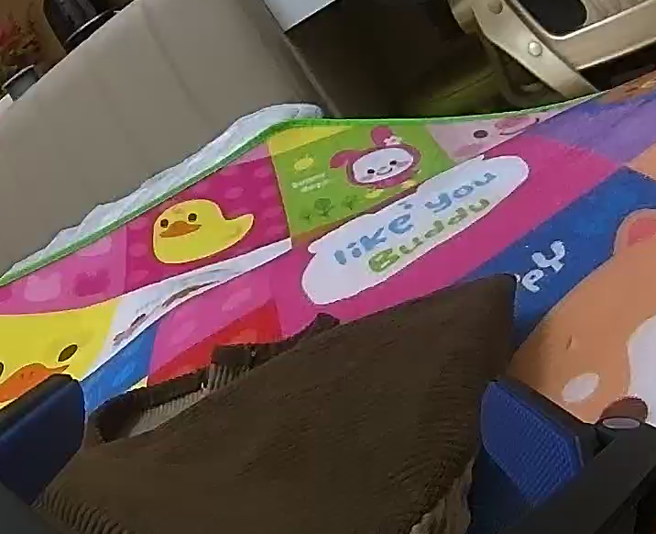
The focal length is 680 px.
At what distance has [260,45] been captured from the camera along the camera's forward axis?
1.228 meters

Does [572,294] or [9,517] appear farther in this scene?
[572,294]

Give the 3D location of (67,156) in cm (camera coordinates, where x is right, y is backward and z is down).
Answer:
(-57.9, -143.0, -24.3)

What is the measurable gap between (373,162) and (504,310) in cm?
55.2

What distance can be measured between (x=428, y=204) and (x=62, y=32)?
68.79 inches

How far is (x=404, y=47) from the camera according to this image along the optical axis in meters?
1.481

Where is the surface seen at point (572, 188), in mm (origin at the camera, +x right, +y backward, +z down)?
(117, -310, -36)

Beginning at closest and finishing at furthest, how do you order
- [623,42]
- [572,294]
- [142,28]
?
[572,294], [623,42], [142,28]

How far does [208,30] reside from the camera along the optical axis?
1.223 metres

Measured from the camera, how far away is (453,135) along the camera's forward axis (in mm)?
771

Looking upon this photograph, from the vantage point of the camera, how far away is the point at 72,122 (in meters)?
1.390

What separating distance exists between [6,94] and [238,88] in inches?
35.48

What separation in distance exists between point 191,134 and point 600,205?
113.8 cm

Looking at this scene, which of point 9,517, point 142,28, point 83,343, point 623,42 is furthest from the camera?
point 142,28

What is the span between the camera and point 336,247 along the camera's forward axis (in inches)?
16.21

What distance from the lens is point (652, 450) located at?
0.276 ft

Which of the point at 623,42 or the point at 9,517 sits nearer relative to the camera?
the point at 9,517

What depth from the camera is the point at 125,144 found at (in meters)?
1.373

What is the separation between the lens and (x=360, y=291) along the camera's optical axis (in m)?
0.349

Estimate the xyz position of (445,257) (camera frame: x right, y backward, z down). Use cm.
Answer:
(5.7, -32.7, -0.4)

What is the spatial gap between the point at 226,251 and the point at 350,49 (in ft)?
2.780

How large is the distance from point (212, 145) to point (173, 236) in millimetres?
526

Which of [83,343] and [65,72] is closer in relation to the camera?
[83,343]
